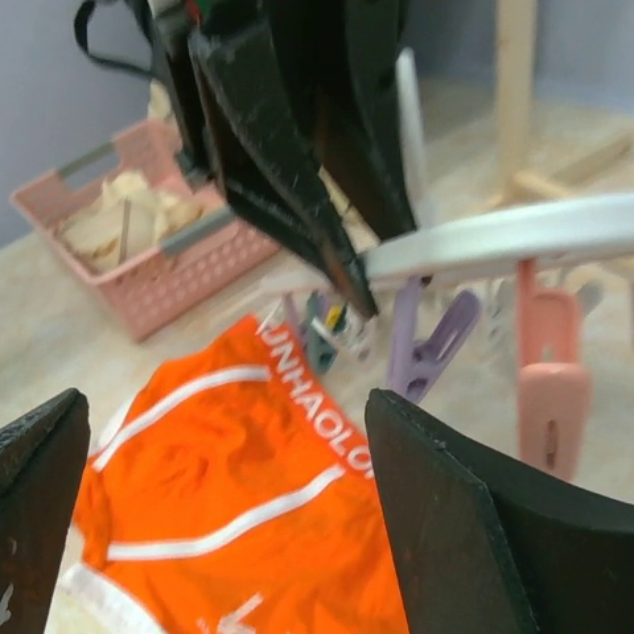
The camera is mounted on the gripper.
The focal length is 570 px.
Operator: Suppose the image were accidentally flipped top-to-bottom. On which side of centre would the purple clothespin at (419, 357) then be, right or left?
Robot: right
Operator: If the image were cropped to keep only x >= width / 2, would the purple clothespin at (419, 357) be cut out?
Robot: no
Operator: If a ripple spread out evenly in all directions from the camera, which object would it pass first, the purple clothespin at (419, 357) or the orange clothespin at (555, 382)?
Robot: the orange clothespin
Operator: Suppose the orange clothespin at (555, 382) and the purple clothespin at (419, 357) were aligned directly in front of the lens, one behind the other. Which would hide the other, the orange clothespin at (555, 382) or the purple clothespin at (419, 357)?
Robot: the orange clothespin
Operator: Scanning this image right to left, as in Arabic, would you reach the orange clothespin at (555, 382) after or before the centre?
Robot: before
